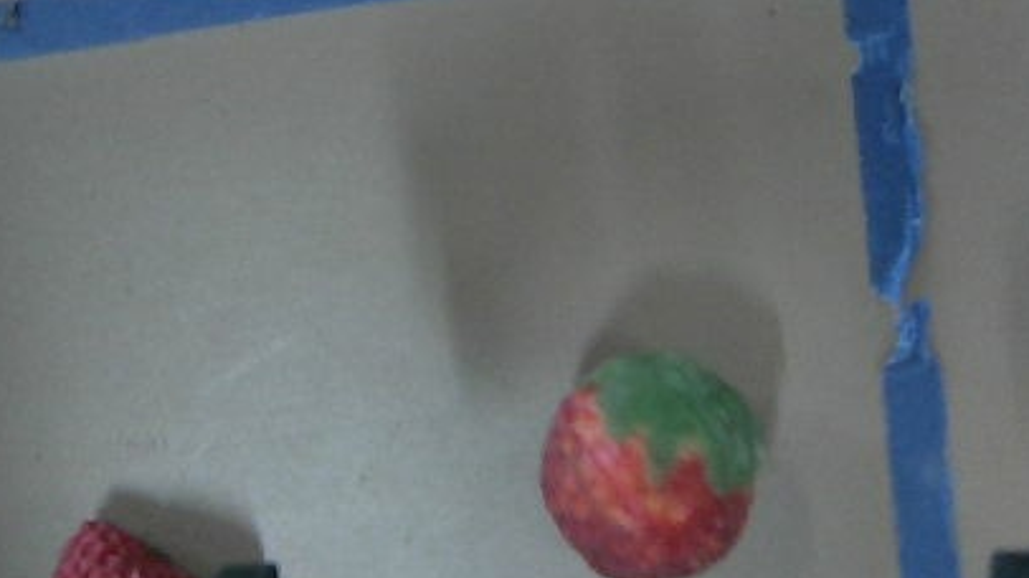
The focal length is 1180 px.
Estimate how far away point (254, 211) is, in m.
0.194
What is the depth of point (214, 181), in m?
0.194
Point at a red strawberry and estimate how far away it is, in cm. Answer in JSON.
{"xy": [650, 462], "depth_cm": 17.4}
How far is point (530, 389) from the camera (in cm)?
19.3
